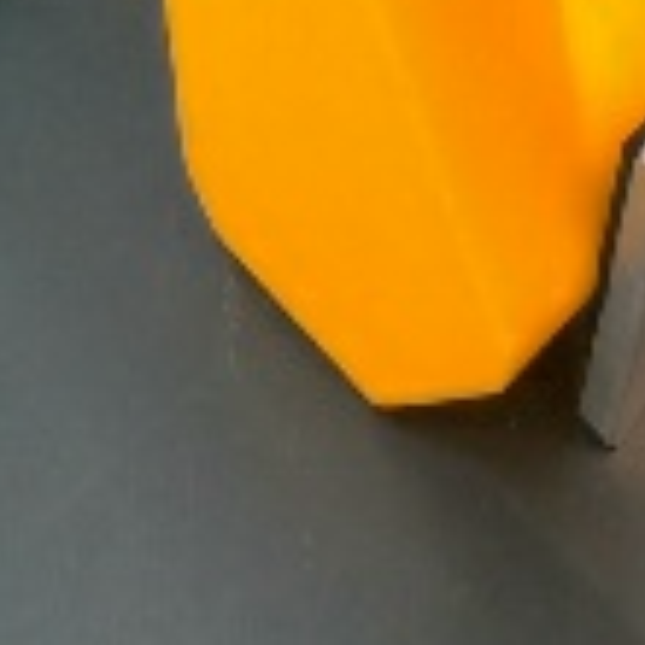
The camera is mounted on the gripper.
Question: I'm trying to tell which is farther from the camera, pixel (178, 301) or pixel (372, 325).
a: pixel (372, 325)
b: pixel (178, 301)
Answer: b

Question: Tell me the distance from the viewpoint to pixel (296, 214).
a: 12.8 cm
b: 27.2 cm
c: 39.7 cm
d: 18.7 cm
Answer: a

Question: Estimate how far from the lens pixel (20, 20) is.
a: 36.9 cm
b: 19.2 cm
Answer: b

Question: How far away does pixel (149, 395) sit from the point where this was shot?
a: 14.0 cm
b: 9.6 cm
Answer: a

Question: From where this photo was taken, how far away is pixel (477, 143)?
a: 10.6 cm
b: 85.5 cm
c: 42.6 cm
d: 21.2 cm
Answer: a

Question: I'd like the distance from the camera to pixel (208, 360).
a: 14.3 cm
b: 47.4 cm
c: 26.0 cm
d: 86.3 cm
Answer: a

